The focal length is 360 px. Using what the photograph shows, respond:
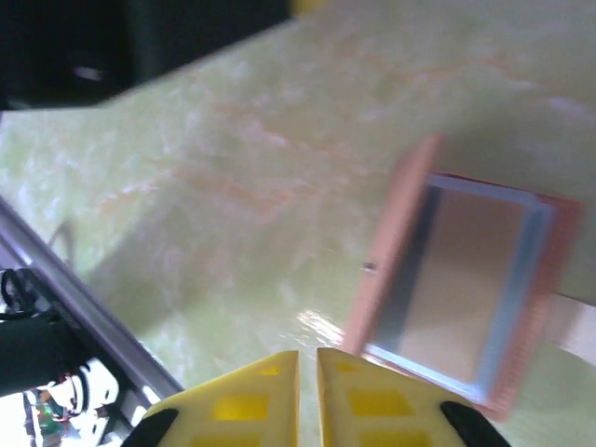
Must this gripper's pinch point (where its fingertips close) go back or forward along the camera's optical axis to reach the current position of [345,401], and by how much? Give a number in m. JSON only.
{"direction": "back", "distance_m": 0.027}

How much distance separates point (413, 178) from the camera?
0.606ft

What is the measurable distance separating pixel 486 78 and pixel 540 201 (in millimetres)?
65

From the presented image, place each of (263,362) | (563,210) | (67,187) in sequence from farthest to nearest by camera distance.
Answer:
(67,187) > (563,210) > (263,362)

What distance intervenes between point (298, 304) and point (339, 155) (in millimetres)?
93

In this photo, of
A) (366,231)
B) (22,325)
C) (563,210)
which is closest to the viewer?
(563,210)

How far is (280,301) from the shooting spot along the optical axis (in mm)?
228

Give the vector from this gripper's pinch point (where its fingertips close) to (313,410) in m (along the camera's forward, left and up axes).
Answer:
(0.120, -0.006, -0.073)

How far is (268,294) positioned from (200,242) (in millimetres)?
69

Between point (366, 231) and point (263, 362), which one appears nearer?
point (263, 362)

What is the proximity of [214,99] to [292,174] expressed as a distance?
0.091m

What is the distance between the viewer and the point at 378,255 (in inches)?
7.57

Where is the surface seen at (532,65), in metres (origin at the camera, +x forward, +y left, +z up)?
(0.167, -0.108, 0.074)

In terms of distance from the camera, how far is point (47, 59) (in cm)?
6.2

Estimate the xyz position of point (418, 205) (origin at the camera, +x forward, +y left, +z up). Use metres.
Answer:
(0.184, -0.060, 0.010)

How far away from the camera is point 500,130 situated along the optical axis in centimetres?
17.2

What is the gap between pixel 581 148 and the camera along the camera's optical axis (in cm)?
15.6

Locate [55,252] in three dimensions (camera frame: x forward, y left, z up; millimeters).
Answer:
(362, 247, -29)

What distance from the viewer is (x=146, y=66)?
0.221 ft

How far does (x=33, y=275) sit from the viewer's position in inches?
14.84

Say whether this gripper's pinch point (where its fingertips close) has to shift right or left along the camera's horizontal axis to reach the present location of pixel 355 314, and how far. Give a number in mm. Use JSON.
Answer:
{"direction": "right", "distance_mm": 28}

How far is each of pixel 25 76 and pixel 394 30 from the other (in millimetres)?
190

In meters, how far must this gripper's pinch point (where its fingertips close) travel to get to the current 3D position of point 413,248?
0.111

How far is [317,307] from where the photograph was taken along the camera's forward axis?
0.215 meters

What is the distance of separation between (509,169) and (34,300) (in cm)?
42.3

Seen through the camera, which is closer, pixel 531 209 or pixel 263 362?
pixel 263 362

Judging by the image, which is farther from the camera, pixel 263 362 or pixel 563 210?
pixel 563 210
